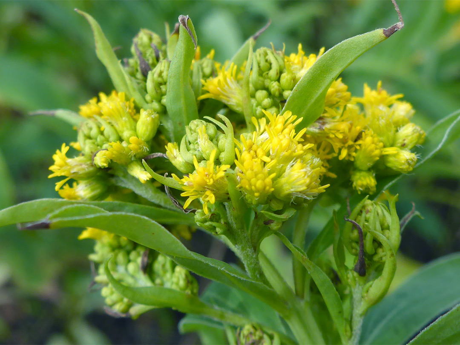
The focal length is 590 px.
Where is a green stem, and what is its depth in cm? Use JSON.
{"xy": [301, 245], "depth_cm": 10.2}
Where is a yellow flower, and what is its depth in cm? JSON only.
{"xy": [277, 162], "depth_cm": 8.3}
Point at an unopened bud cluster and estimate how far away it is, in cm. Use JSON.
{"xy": [133, 268], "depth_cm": 10.5}
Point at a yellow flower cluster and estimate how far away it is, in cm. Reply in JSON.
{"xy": [366, 134], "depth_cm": 9.5}
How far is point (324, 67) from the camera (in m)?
0.087
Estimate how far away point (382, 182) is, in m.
0.101
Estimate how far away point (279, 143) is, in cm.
8.2
